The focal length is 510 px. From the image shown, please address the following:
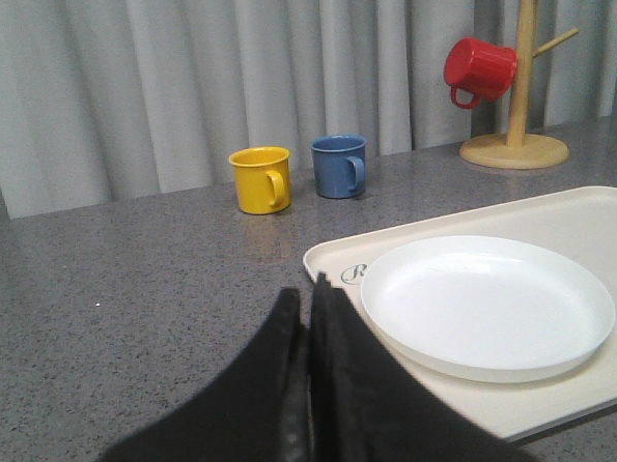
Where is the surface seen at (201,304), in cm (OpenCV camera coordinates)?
(-9.5, 6.5, 45.9)

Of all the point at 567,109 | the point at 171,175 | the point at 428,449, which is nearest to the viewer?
the point at 428,449

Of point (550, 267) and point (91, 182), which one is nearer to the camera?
point (550, 267)

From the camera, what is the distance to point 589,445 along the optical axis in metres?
0.287

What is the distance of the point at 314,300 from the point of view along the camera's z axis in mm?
123

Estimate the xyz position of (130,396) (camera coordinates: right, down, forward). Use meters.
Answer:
(-0.123, 0.114, 0.360)

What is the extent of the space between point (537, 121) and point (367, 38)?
0.355 m

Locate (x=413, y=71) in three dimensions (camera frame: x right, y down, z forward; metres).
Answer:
(0.167, -0.254, 0.801)

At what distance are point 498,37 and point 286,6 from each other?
13.72 inches

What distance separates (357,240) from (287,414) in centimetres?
45.5

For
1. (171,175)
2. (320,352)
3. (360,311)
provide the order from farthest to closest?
(171,175)
(360,311)
(320,352)

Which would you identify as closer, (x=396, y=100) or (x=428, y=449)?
(x=428, y=449)

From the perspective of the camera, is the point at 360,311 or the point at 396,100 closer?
the point at 360,311

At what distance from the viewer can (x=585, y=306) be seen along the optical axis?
38.4 centimetres

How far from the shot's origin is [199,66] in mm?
704

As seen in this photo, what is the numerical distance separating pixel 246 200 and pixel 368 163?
0.794 feet

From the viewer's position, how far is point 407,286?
445 millimetres

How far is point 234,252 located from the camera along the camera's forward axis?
548 millimetres

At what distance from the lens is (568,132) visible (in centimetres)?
84.6

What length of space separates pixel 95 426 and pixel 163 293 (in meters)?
0.160

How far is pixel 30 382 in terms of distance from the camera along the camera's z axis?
0.383 meters

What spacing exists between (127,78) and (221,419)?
0.698 meters

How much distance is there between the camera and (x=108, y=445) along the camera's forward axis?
32.1 cm
